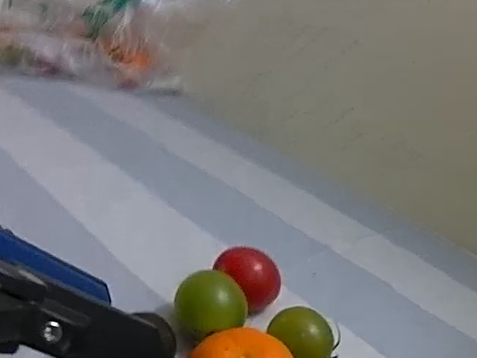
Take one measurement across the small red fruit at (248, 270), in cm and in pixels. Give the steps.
Real size: about 2.9 cm
Edge pixels: (230, 249), (273, 300)
Size in the image = sqrt((273 - 230)^2 + (300 - 249)^2) = 67 px
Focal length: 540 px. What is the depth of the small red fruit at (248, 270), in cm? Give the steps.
Distance from the camera = focal length * real size / size in the image = 540 * 2.9 / 67 = 23.4 cm
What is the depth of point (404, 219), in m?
0.406
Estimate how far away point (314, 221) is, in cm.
35.5
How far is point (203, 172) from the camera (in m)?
0.380
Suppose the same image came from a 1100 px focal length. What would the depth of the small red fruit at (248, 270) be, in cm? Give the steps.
Distance from the camera = focal length * real size / size in the image = 1100 * 2.9 / 67 = 47.6 cm
